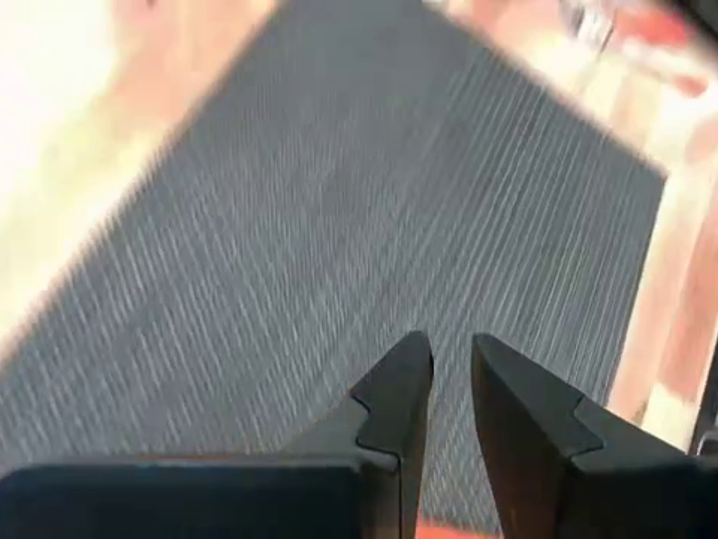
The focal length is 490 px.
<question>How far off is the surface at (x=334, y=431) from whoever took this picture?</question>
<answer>63 millimetres.</answer>
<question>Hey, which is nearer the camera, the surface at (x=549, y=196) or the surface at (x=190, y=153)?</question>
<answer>The surface at (x=190, y=153).</answer>
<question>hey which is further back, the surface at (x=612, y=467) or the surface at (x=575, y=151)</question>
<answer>The surface at (x=575, y=151).</answer>
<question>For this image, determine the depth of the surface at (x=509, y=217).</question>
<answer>367 millimetres.</answer>
